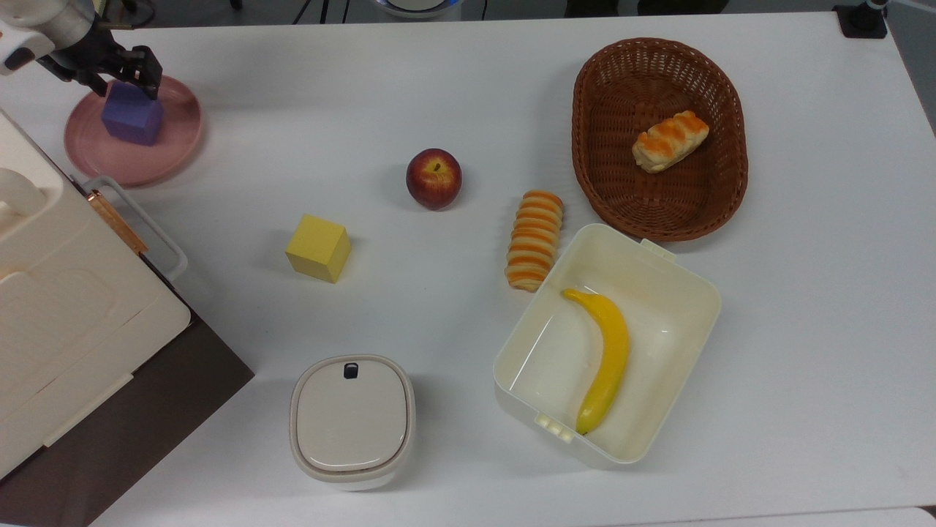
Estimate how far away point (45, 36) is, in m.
0.71
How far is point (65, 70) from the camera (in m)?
0.86
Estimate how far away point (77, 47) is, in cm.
74.8
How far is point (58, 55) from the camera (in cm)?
75.7
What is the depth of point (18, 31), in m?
0.69
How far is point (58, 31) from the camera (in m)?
0.71
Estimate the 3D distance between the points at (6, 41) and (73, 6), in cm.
7.8
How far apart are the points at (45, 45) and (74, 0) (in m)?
0.06
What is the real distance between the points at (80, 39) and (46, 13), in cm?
6.7
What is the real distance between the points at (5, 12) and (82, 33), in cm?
7.7
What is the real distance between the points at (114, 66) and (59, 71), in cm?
8.1
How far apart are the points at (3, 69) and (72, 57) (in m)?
0.07
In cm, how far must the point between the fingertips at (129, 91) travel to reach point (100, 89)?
3.5
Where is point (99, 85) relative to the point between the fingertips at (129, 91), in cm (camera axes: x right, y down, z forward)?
-3.3, -0.4, -1.5
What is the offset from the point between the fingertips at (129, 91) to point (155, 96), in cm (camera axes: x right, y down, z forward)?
3.9, 0.8, -0.4
